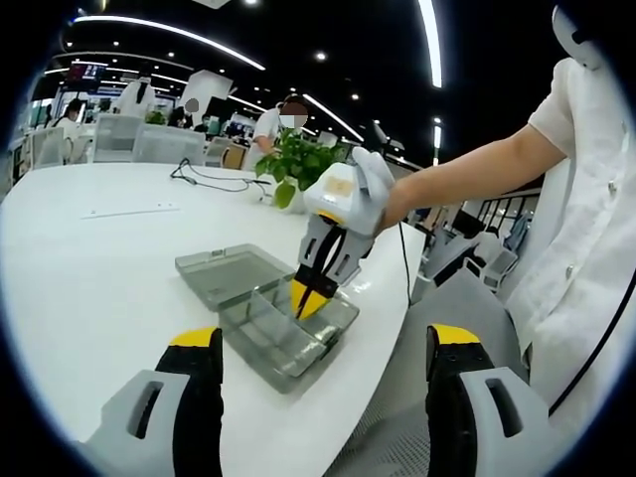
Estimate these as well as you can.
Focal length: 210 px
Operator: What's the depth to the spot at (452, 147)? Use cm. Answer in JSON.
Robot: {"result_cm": 415.7}
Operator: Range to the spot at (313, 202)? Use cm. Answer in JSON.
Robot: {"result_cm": 18.5}
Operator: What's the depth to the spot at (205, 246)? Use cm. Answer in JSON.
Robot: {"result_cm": 36.2}
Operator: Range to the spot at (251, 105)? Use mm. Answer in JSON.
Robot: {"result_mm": 4782}
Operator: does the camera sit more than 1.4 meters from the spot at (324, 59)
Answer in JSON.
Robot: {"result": true}
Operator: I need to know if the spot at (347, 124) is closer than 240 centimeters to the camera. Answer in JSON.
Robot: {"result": false}
